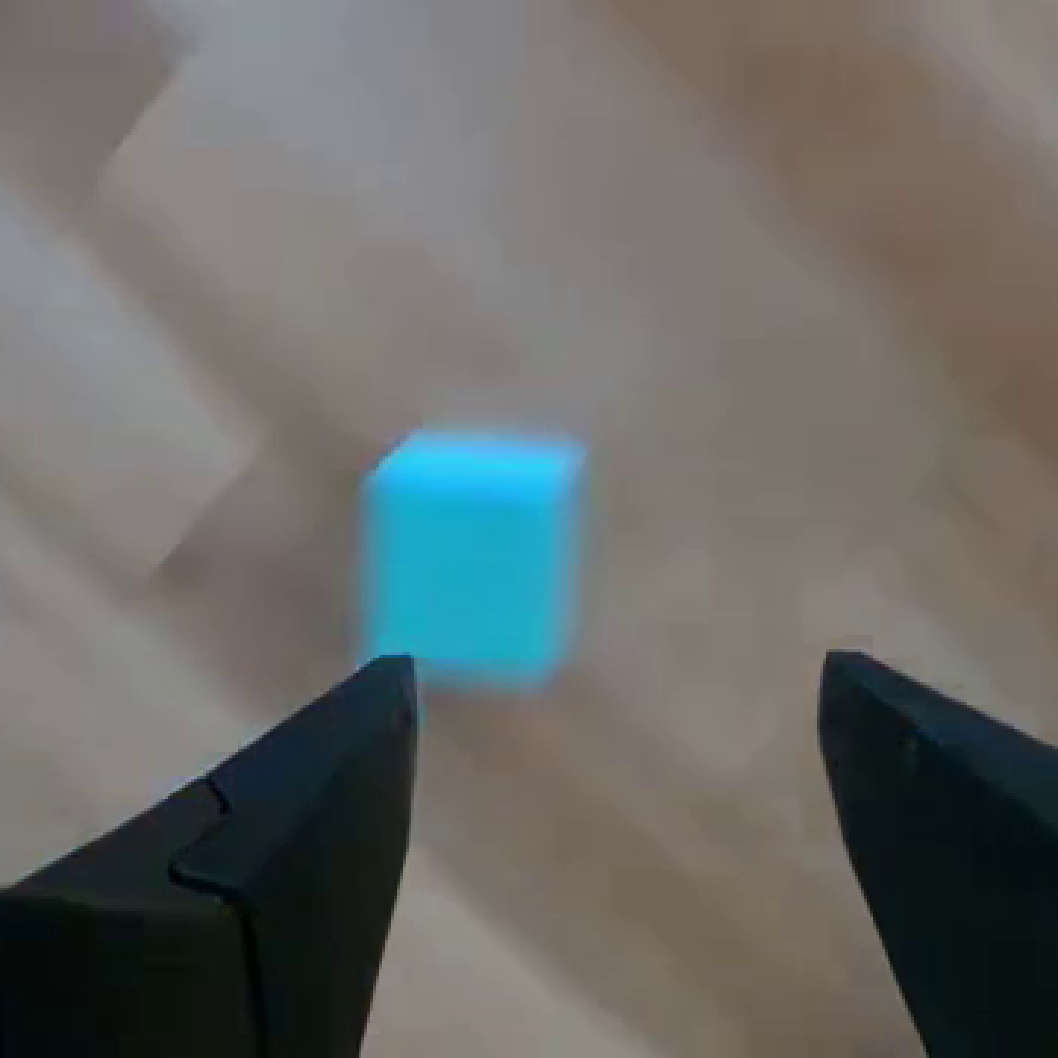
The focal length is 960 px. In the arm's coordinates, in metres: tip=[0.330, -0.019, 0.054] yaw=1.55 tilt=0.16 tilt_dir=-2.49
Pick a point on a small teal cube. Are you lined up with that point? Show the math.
Small teal cube: pixel (471, 553)
Where the gripper would land: (637, 551)
Error right in the picture ≈ -0.025 m
Error up in the picture ≈ 0.006 m
Picture right, in the arm's axes = (cos(yaw), sin(yaw)) = (cos(1.55), sin(1.55)) = (0.021, 1.000)
Picture up, in the arm's axes = (-sin(yaw), cos(yaw)) = (-1.000, 0.021)
Move = error right × picture right + error up × picture up = -0.025 × (0.021, 1.000) + 0.006 × (-1.000, 0.021) = (-0.007, -0.025) m
New position = tip + move = (0.330, -0.019) + (-0.007, -0.025) = (0.323, -0.044) m
Distance to move = √((-0.007)² + (-0.025)²) = 0.026 m
Lined up (within 0.02 m)? 0.026 ≥ 0.02, so no
